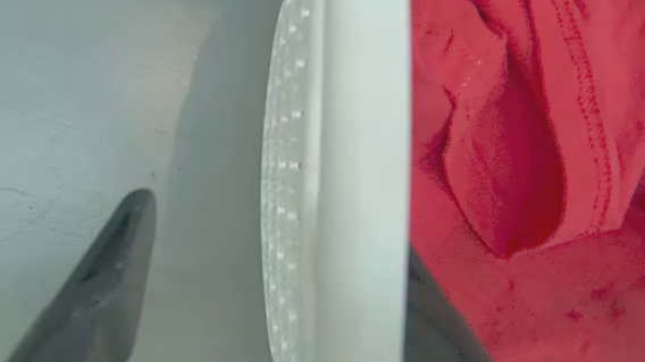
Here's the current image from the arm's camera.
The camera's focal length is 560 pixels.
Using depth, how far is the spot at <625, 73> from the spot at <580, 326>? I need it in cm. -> 8.3 centimetres
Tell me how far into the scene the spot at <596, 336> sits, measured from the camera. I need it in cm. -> 19.0 centimetres
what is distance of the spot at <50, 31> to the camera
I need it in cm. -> 20.2 centimetres
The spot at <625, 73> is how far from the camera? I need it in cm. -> 19.0 centimetres
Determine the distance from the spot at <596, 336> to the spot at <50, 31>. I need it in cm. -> 22.2 centimetres
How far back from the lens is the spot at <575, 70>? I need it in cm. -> 16.7 centimetres
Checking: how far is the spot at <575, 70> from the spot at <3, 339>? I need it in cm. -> 21.1 centimetres
